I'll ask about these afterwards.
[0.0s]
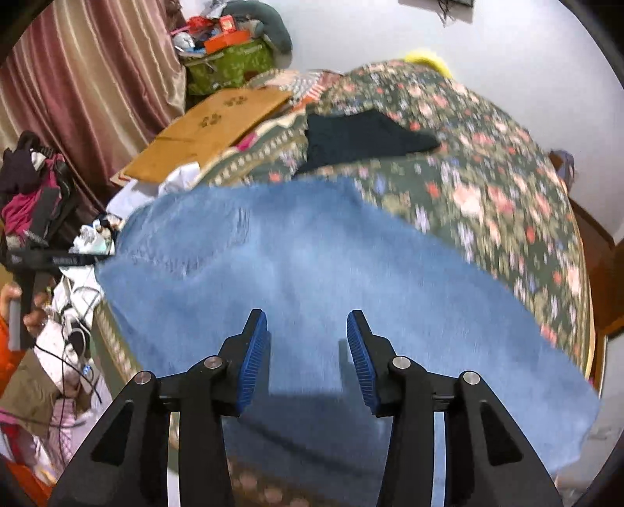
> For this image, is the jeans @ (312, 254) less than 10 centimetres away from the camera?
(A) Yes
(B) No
(B)
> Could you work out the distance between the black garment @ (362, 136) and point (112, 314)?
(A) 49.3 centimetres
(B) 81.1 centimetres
(A)
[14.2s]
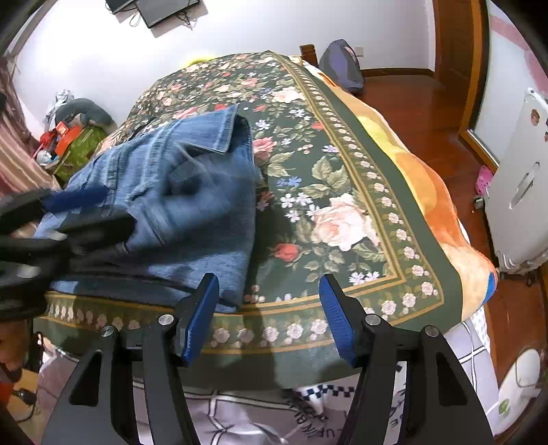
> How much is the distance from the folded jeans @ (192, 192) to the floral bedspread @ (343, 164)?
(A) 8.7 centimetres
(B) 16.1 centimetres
(B)
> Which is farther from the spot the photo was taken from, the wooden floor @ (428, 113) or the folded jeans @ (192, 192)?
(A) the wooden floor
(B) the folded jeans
(A)
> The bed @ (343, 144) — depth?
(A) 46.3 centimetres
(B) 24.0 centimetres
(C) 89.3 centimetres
(B)
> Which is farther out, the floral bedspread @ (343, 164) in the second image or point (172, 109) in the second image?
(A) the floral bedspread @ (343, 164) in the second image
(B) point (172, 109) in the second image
(B)
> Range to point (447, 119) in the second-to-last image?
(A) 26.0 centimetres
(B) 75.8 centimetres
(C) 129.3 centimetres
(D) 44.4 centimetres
(D)
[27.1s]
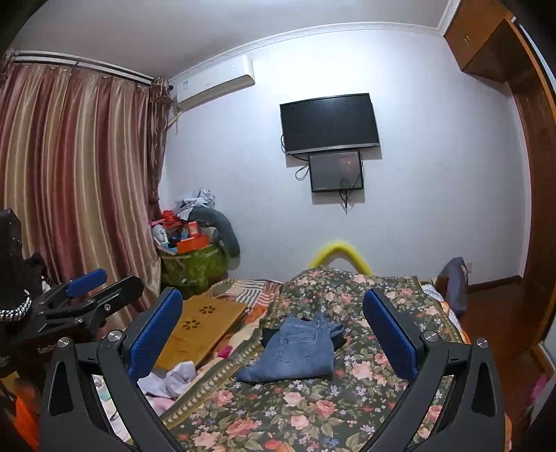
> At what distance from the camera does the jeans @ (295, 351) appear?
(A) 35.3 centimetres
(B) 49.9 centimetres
(B)
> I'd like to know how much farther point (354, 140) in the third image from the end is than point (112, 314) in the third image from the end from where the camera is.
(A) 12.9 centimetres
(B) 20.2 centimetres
(B)
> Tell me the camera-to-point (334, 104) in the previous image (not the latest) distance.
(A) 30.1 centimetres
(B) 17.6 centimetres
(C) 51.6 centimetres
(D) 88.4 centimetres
(A)
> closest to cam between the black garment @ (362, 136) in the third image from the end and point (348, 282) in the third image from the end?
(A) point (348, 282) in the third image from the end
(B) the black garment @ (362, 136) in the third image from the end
(A)
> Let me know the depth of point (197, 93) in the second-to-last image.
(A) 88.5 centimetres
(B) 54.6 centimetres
(B)
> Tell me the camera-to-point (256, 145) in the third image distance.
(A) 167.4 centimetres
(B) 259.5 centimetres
(A)
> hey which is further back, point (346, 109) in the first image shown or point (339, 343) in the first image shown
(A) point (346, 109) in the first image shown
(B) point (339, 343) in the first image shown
(A)
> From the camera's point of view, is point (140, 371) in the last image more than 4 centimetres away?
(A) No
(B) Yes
(B)
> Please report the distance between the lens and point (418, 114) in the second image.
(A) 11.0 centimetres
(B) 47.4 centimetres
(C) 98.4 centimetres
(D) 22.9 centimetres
(C)
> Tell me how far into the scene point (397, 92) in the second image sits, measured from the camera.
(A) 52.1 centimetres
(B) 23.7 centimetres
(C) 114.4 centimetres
(C)
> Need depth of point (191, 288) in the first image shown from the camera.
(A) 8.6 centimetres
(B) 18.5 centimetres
(B)
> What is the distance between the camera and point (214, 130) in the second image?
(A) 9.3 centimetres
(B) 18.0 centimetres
(B)
